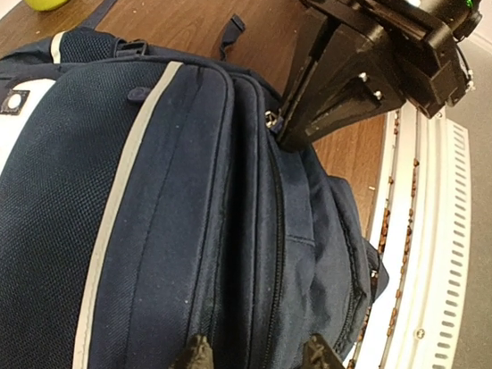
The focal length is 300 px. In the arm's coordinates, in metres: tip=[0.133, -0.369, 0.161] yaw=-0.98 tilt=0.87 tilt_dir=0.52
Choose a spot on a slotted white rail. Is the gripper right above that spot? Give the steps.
Slotted white rail: pixel (425, 264)
Spot straight below the gripper: (251, 342)
Offset right in the image ~ 0.182 m
Offset up in the image ~ 0.056 m
Image right, in the arm's axes = (cos(yaw), sin(yaw)) = (cos(-0.98), sin(-0.98)) = (0.557, -0.830)
Image up, in the arm's axes = (-sin(yaw), cos(yaw)) = (0.830, 0.557)
Move = offset right * image right + offset up * image up = 0.182 * (0.557, -0.830) + 0.056 * (0.830, 0.557) = (0.148, -0.120) m
Goal = tip + move = (0.133, -0.369) + (0.148, -0.120) = (0.281, -0.489) m
Length of the move = sqrt(0.148**2 + (-0.120)**2) = 0.191 m
Lined up (within 0.02 m)? 0.191 >= 0.02, so no
